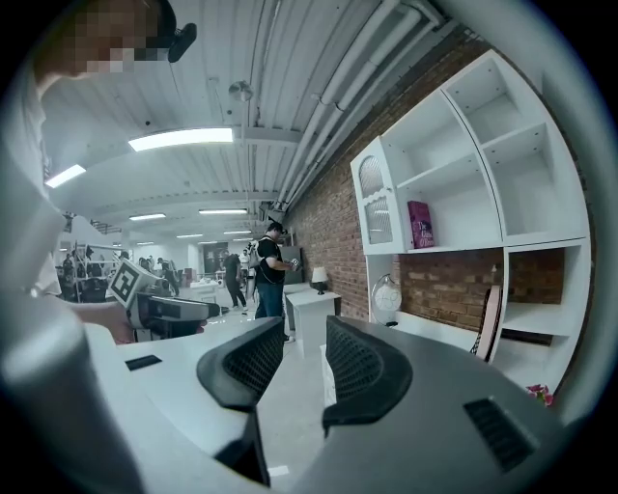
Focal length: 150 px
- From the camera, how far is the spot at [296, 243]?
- 348 cm.
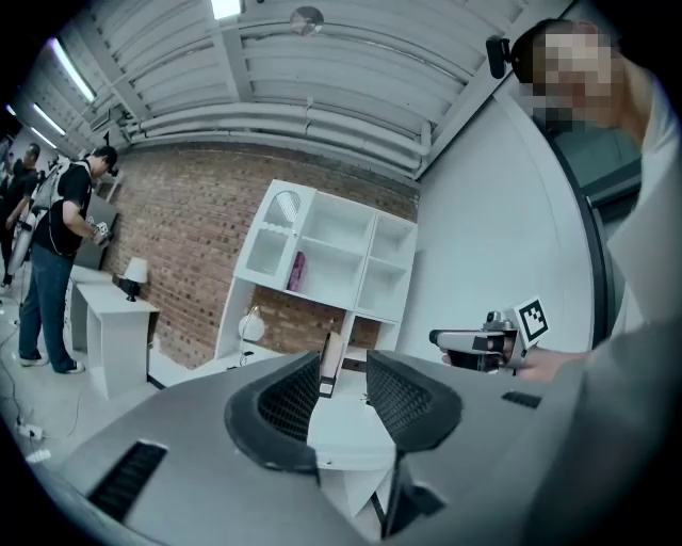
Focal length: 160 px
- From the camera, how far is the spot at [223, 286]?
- 107 cm.
